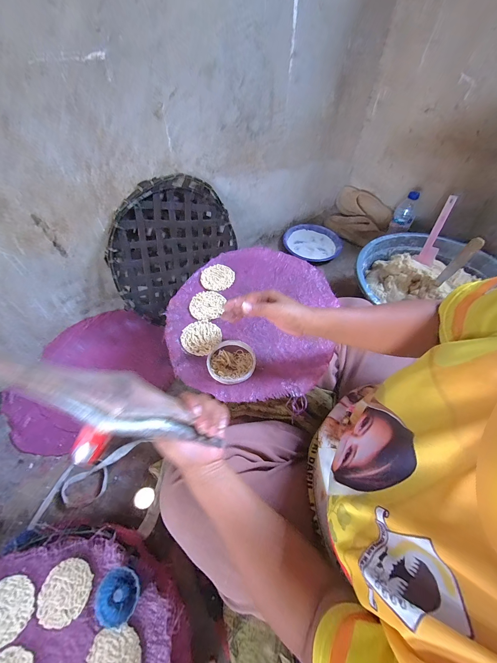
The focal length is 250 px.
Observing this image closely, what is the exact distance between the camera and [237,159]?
0.687m

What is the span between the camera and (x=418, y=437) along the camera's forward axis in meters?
0.238

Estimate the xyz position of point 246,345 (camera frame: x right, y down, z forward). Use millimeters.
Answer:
(-4, 27, 486)

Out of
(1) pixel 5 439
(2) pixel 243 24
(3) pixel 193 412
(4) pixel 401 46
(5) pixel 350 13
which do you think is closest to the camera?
(3) pixel 193 412

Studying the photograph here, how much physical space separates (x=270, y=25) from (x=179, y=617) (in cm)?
109.4

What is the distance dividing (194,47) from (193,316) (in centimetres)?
51.1

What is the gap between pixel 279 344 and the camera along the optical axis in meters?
0.494

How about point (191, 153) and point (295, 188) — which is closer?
point (191, 153)

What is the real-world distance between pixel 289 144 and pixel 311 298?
21.43 inches

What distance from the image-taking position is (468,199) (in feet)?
2.675

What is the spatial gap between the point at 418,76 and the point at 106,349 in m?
1.230

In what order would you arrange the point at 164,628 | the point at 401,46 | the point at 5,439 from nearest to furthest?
the point at 164,628 < the point at 5,439 < the point at 401,46

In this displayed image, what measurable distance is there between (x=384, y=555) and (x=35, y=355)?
75.9cm

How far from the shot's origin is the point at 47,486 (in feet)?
1.743

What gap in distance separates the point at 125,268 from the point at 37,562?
1.825 feet

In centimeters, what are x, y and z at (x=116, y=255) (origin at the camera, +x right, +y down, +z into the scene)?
(-30.2, -17.4, 57.3)

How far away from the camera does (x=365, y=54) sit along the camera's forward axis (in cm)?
75.2

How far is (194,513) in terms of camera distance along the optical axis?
1.088 ft

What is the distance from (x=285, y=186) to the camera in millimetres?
887

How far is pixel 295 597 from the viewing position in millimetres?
278

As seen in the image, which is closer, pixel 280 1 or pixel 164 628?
pixel 164 628

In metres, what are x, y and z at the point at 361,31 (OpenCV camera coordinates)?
(0.316, -0.842, 0.702)

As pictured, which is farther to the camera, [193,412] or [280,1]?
[280,1]
